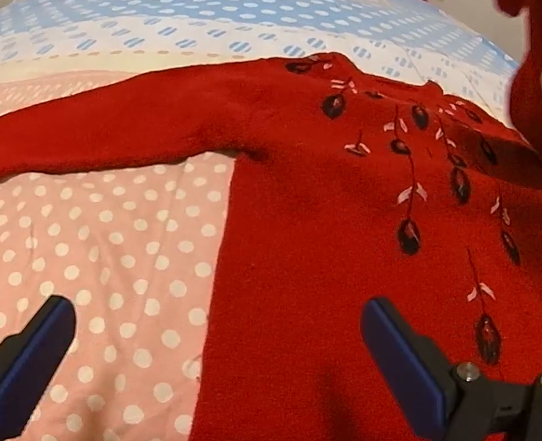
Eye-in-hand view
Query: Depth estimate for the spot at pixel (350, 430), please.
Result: 13.8 centimetres.
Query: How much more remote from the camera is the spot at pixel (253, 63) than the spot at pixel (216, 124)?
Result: 10.4 centimetres.
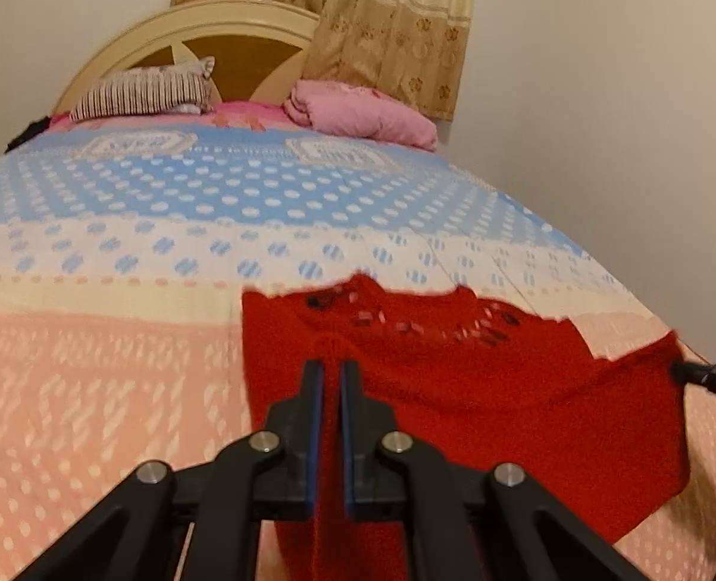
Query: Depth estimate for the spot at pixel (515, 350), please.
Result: 35.9 centimetres.
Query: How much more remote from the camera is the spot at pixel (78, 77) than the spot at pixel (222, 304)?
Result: 77.4 centimetres.
